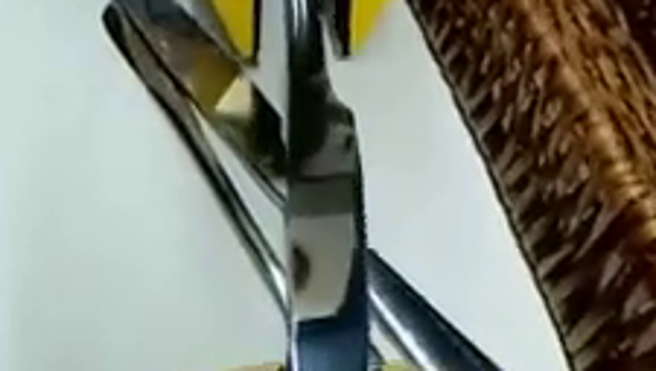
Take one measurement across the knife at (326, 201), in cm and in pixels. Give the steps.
Actual span ≈ 1.9 cm
Opposite edges: (286, 203), (361, 201)
Apparent span = √((361 − 286)² + (203 − 201)²) = 75 px
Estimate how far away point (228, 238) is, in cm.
16.6
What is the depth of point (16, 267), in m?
0.154
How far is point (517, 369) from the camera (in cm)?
14.6
